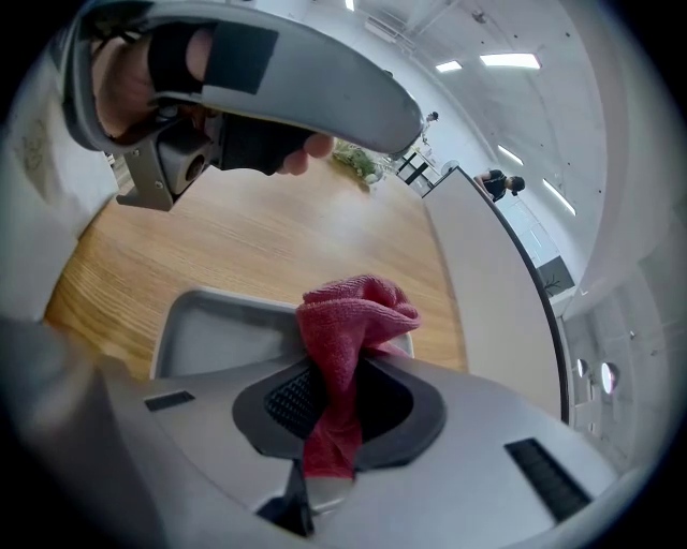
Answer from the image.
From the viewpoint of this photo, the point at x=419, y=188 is 384cm away.
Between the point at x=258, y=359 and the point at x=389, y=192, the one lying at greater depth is the point at x=389, y=192.
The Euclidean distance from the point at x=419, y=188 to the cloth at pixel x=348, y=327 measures 482cm.
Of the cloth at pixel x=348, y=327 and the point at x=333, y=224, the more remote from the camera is the point at x=333, y=224.
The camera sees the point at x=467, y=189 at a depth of 55cm.
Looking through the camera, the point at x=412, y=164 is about 360cm away.
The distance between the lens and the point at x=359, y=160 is 44cm.
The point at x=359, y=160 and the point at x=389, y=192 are 16cm apart.
